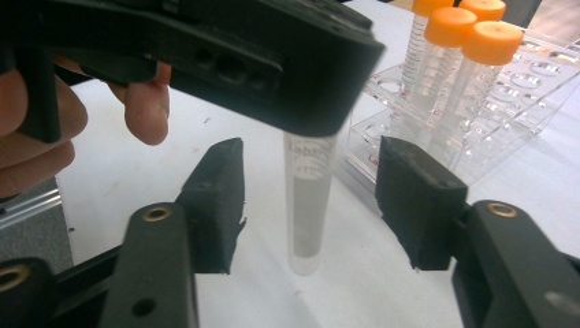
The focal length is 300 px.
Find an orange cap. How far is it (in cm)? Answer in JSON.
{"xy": [494, 40], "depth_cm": 12.1}
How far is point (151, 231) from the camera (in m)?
0.073
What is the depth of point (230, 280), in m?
0.177
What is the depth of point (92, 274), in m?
0.068
